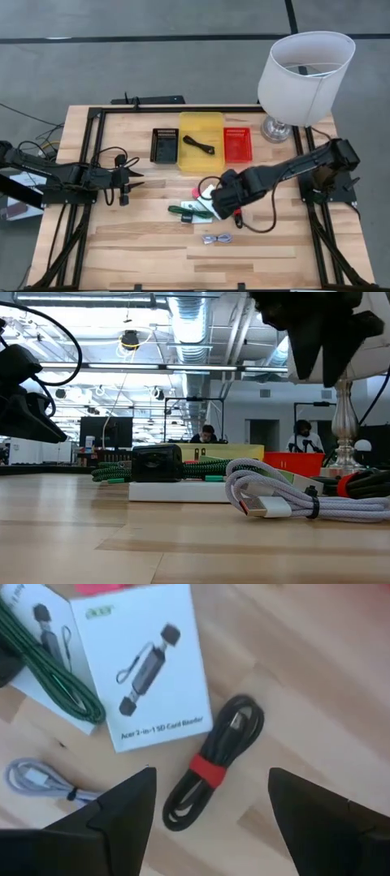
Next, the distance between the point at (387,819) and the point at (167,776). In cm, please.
19.5
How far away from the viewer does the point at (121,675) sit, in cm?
19.7
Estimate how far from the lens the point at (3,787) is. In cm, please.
24.6
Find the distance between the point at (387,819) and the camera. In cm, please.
6.6
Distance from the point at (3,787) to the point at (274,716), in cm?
26.3
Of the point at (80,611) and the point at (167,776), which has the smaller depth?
point at (80,611)
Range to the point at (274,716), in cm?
23.7
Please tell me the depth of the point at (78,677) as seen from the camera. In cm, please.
21.2
